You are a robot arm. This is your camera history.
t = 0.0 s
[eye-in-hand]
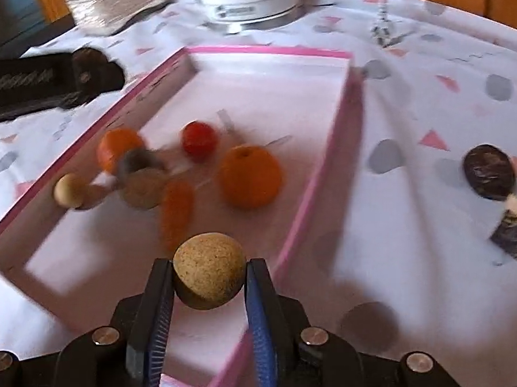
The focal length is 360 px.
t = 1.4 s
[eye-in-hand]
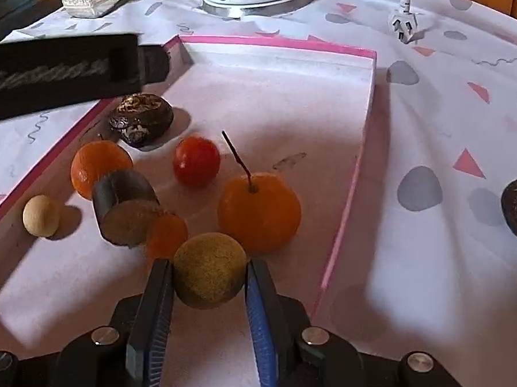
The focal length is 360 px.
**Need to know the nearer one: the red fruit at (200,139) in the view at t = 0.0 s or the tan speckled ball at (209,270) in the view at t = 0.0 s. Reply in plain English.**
Looking at the red fruit at (200,139) in the view at t = 0.0 s and the tan speckled ball at (209,270) in the view at t = 0.0 s, the camera sits closer to the tan speckled ball.

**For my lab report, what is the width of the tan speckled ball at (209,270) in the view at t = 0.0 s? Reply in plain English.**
The physical width of the tan speckled ball at (209,270) in the view at t = 0.0 s comes out to 0.9 inches.

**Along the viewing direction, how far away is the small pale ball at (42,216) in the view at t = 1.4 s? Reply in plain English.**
From where the picture was taken, the small pale ball at (42,216) in the view at t = 1.4 s is about 7.8 inches away.

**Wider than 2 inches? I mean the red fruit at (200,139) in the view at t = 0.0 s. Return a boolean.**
false

